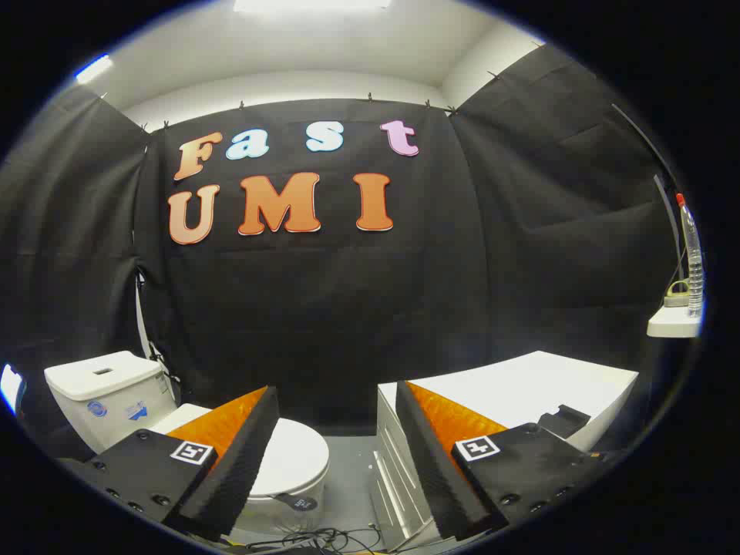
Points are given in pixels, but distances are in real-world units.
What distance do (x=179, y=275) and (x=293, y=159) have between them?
963 mm

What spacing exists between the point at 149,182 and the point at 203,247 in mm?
753

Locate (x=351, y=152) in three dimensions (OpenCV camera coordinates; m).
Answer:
(-0.070, -0.720, 1.095)

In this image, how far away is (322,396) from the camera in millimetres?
1134

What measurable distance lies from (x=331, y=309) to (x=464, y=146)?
49.43 inches

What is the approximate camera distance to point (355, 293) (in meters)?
1.11

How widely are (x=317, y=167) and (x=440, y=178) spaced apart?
24.43 inches

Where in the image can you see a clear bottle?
(690, 254)

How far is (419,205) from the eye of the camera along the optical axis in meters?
1.13

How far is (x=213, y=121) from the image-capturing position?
3.341 feet

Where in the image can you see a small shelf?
(675, 320)

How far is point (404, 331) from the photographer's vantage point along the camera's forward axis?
3.725ft

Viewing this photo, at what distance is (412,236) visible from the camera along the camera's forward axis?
1.13 m

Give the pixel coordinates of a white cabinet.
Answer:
(531, 390)

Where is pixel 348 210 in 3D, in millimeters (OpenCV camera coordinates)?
(-92, -352, 1106)

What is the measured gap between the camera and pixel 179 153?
1017 mm

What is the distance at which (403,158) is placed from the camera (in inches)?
44.22
